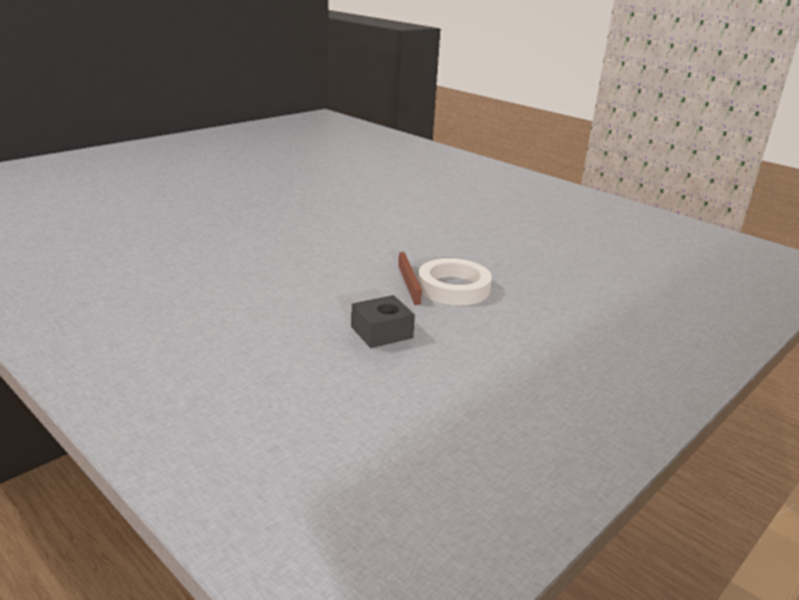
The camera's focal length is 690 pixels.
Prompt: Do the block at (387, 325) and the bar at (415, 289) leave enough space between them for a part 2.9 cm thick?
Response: Yes

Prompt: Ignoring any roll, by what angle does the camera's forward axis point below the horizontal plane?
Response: 28 deg

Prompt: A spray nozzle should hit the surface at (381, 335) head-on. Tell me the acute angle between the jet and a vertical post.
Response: 90 deg

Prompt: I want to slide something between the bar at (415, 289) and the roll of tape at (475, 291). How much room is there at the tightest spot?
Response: 0.7 cm

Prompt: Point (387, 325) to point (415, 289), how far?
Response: 11.7 cm

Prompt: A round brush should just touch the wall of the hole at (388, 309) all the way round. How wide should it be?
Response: 2.9 cm

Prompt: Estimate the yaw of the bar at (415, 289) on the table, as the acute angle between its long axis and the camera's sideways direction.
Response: 80 deg

